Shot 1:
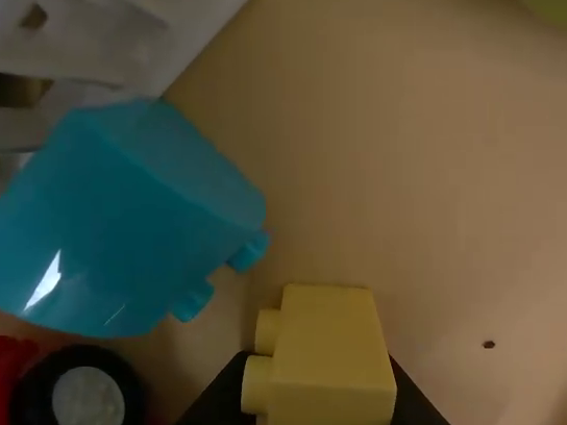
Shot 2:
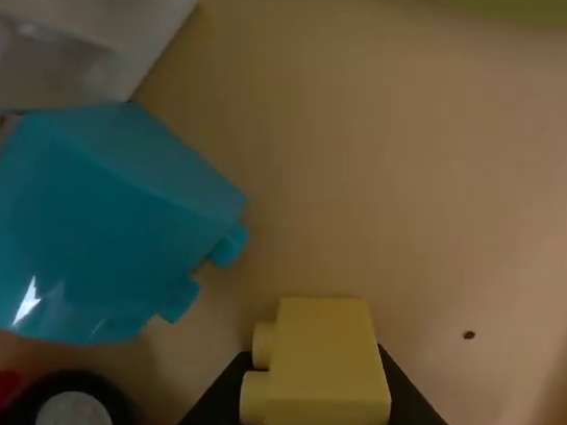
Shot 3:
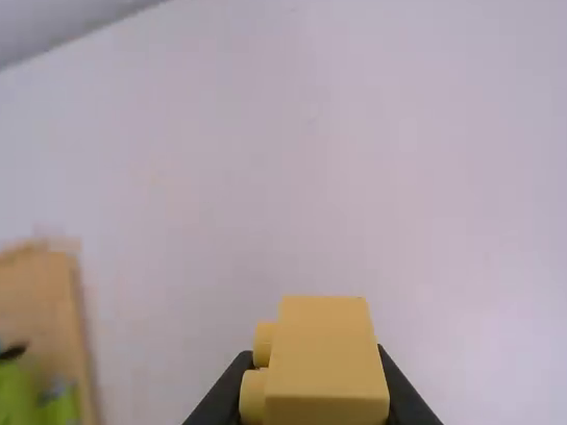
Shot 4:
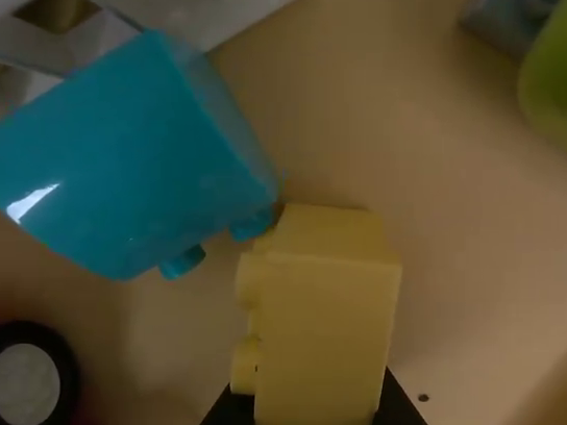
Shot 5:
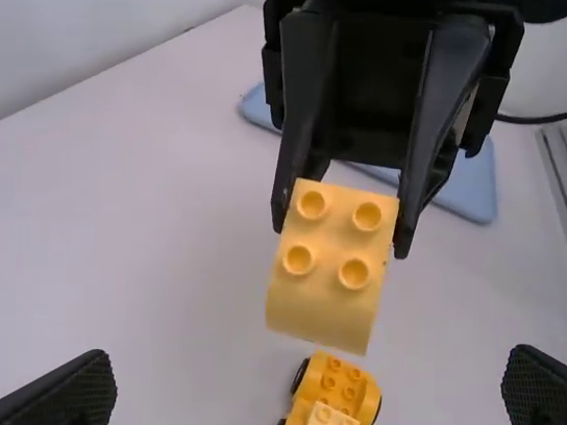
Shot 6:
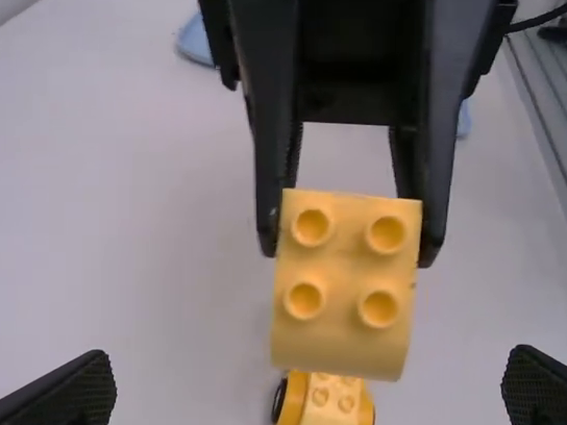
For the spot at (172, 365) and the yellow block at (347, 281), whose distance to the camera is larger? the spot at (172, 365)
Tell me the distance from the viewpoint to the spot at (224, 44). 5.6 in
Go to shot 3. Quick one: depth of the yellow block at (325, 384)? 2.4 in
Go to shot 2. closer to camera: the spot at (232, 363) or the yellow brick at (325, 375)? the yellow brick at (325, 375)
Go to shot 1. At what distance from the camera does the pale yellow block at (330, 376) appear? 2.4 in
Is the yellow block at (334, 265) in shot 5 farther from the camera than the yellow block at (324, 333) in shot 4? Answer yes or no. yes
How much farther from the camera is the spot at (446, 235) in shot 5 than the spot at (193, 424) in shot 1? 16.5 in
